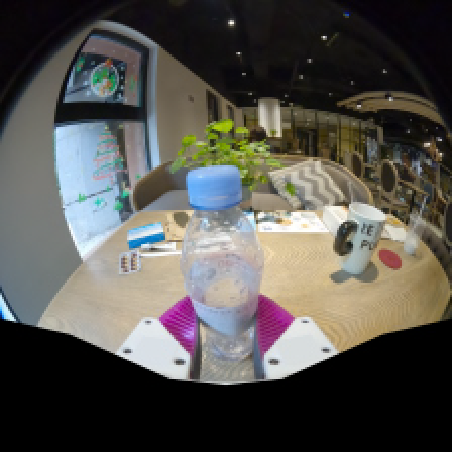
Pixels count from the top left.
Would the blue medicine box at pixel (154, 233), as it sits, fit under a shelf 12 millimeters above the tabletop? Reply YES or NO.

NO

